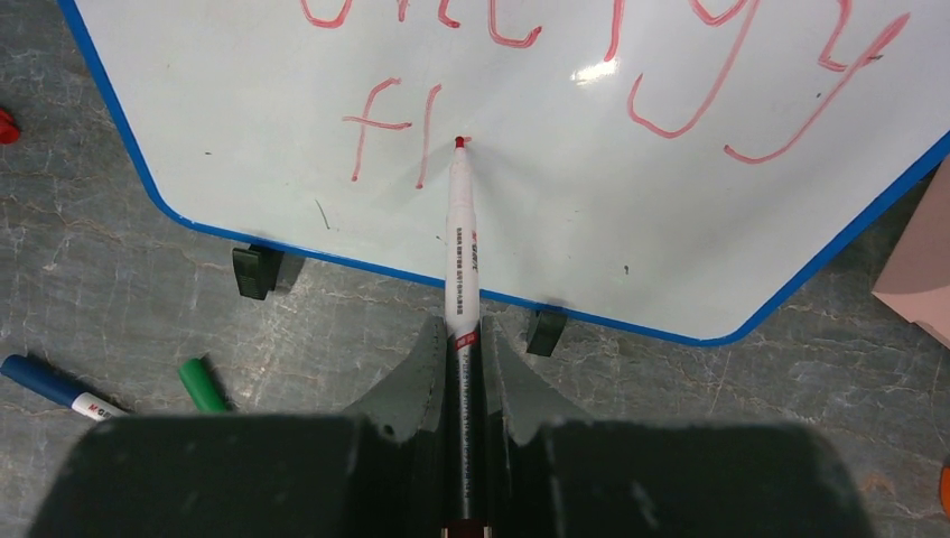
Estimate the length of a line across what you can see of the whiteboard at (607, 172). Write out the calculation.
Physical size ≈ 31.4 cm
Endpoints: (139, 172), (927, 172)
Size in the image = 927 − 139 = 788 px
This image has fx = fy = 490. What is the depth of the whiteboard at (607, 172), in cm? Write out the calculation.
Distance from the camera = focal length × physical size / size in the image = 490 × 31.4 / 788 = 19.5 cm
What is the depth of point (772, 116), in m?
0.159
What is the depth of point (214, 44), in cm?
16.8
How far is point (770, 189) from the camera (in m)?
0.181
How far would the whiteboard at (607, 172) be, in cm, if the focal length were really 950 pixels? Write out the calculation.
Distance from the camera = focal length × physical size / size in the image = 950 × 31.4 / 788 = 37.9 cm
